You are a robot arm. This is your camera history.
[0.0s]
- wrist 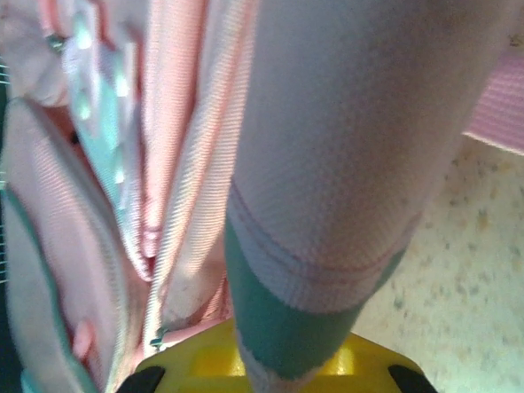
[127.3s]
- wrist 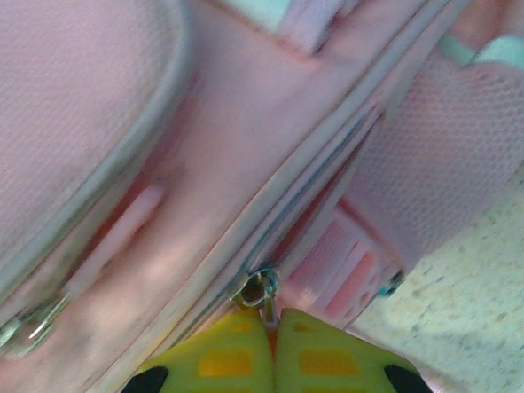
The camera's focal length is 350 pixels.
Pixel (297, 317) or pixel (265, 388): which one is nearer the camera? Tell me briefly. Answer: Pixel (265, 388), by the look of it.
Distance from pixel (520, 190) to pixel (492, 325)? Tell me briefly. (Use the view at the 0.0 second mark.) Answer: Roughly 4.3 cm.
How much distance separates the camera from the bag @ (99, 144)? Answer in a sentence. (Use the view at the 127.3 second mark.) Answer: It's 8.5 cm away.
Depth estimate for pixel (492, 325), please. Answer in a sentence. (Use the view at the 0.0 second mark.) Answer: Its depth is about 10.4 cm.
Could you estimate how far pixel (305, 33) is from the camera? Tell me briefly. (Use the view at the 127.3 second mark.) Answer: 9.5 cm or so.
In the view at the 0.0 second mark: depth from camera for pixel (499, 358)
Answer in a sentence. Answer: It's roughly 10.4 cm from the lens.
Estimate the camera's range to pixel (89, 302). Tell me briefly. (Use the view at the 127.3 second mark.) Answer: Estimated at 9.0 cm.
